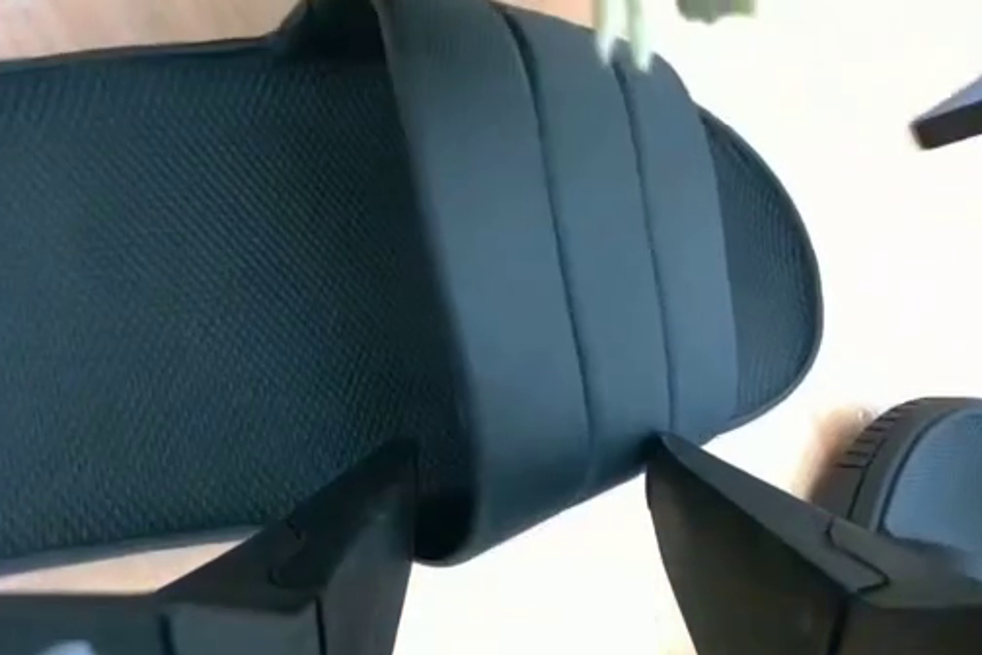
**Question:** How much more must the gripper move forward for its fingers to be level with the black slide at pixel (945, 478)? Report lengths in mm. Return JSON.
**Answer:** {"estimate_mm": 62}

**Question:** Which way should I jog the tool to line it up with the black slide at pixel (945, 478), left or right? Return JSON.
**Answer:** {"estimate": "right"}

